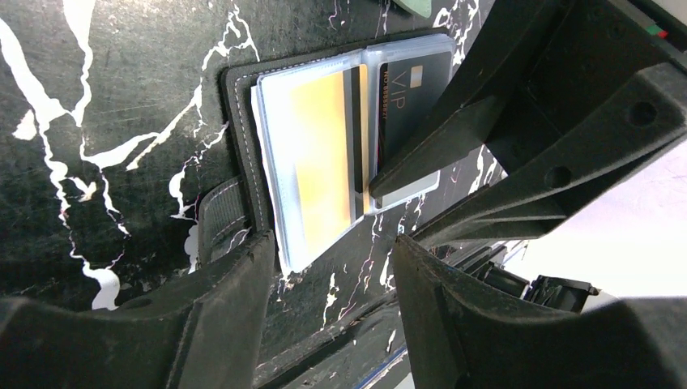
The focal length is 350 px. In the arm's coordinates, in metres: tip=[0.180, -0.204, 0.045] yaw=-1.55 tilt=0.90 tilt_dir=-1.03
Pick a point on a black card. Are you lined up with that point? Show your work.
Black card: pixel (413, 79)
Spot straight below the gripper: (296, 221)
Gap right in the image ≈ 0.082 m
Gap up in the image ≈ 0.055 m
Image right, in the arm's axes = (cos(yaw), sin(yaw)) = (cos(-1.55), sin(-1.55)) = (0.021, -1.000)
Image up, in the arm's axes = (-sin(yaw), cos(yaw)) = (1.000, 0.021)
Move = gap right × image right + gap up × image up = 0.082 × (0.021, -1.000) + 0.055 × (1.000, 0.021) = (0.057, -0.081) m
Goal = tip + move = (0.180, -0.204) + (0.057, -0.081) = (0.237, -0.285) m
Length of the move = √(0.057² + (-0.081)²) = 0.099 m
Lined up (within 0.02 m)? 0.099 ≥ 0.02, so no
